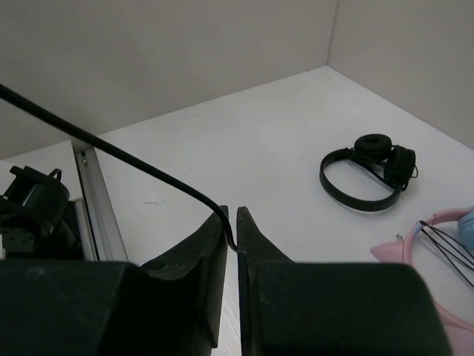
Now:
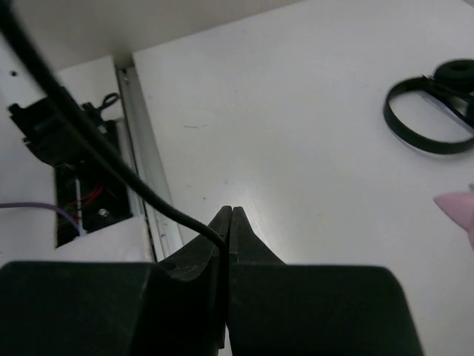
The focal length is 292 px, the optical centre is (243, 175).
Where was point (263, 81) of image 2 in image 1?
[215, 157]
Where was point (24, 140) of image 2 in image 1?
out of view
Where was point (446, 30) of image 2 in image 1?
[359, 111]
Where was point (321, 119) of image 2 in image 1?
[268, 188]
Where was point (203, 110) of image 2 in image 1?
[161, 186]
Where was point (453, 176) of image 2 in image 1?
[382, 229]
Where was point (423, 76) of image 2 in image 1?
[346, 148]
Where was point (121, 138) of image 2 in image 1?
[80, 217]
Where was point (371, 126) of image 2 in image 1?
[311, 191]
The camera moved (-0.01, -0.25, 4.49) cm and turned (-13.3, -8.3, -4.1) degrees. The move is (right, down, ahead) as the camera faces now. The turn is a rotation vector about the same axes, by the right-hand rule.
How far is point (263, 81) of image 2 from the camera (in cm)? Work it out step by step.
Match in image 1: (215, 157)
Lens distortion: small
With the camera's turn undone = (215, 157) rotated by (13.3, 8.3, 4.1) degrees = (261, 86)
Disparity in y = 86 - 81 = 5 px, too small to triangulate
Estimated depth ≈ 53.5 cm
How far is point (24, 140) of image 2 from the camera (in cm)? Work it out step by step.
Match in image 1: out of view, so can't triangulate
Estimated depth ≈ 32.8 cm
